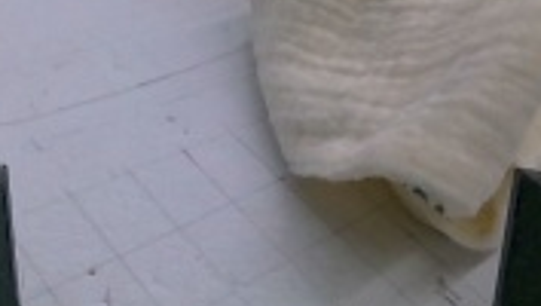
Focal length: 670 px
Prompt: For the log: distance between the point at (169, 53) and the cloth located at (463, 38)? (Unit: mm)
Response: 100 mm.

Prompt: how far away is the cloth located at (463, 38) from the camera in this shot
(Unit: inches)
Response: 7.5 in.

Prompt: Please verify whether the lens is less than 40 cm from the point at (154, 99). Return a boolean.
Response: True

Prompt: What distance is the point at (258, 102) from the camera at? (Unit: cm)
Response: 22.9 cm.

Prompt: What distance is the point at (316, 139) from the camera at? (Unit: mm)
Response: 198 mm.

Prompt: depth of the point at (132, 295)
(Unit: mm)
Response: 158 mm.

